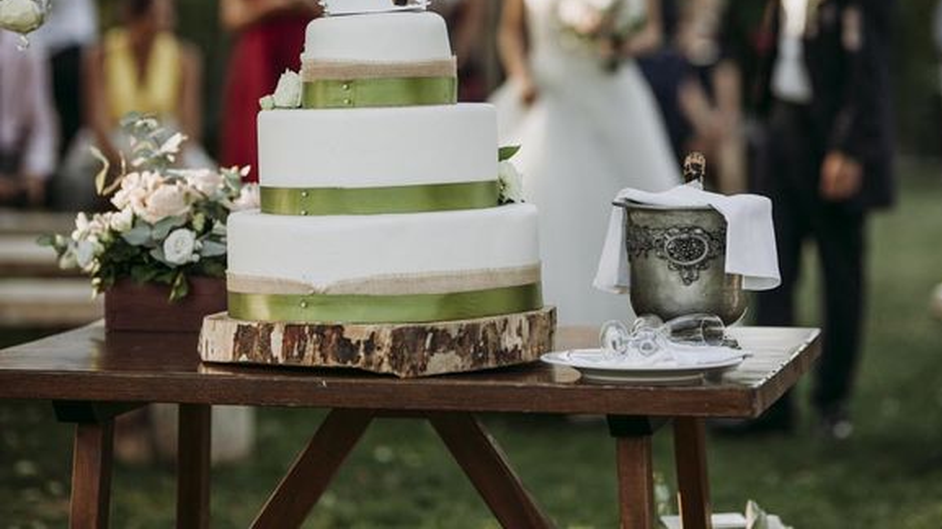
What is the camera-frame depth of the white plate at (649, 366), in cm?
356.1
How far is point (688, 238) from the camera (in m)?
3.766
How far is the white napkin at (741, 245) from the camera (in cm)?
378.7
